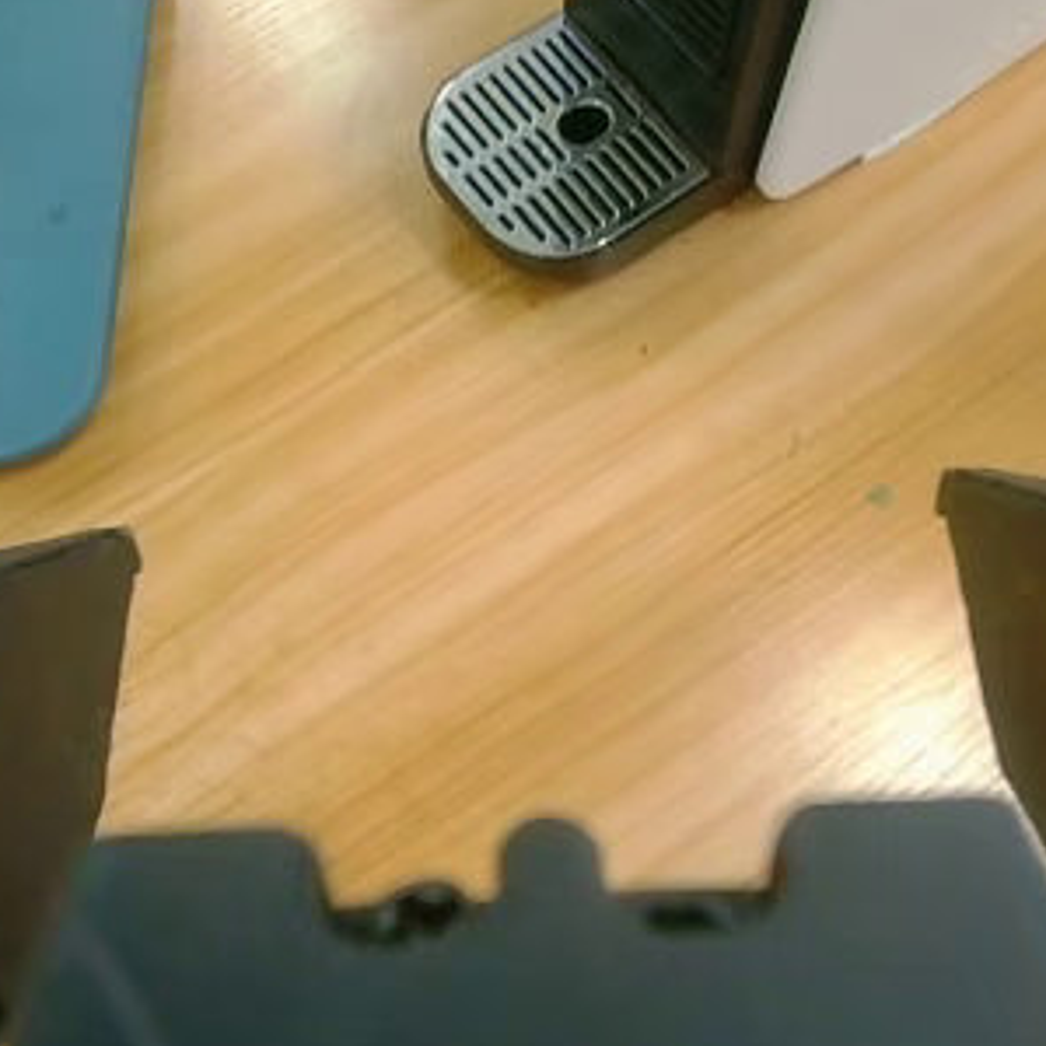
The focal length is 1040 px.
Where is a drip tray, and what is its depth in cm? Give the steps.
Pixel: (543, 138)
Edges: (474, 68), (642, 251)
Span in the image = √((642 − 474)² + (251 − 68)²) = 248 px
Actual span ≈ 8.7 cm
Distance from the camera = focal length × actual span ÷ span in the image = 1040 × 8.7 ÷ 248 = 36.5 cm
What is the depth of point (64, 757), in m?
0.100
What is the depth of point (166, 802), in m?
0.312
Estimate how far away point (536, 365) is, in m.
0.354
